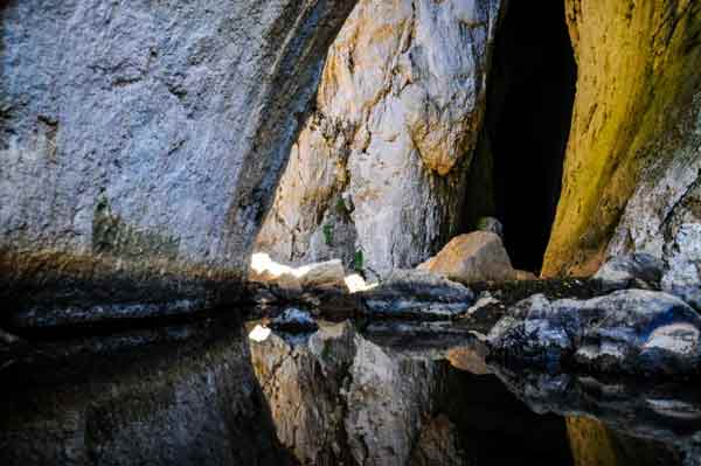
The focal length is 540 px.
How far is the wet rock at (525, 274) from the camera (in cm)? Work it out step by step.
Opposite edges: (515, 274), (537, 277)
Actual span ≈ 34.0 cm
Apparent span = √((537 - 515)² + (277 - 274)²) = 22 px
Distance = focal length · actual span / apparent span = 540 · 34.0 / 22 = 834.5 cm
